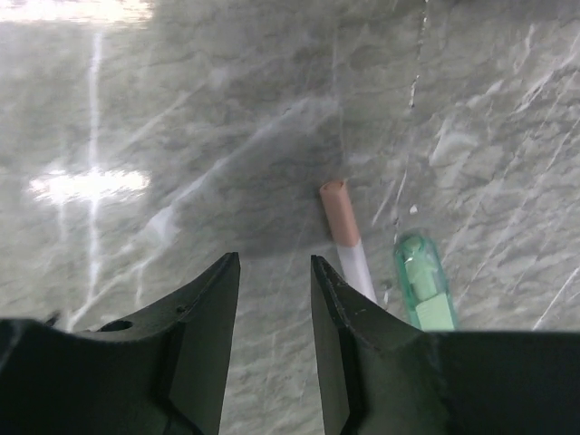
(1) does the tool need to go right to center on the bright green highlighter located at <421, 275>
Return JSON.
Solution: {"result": true}
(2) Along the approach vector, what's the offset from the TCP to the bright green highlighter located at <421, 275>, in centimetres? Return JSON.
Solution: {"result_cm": 1.5}
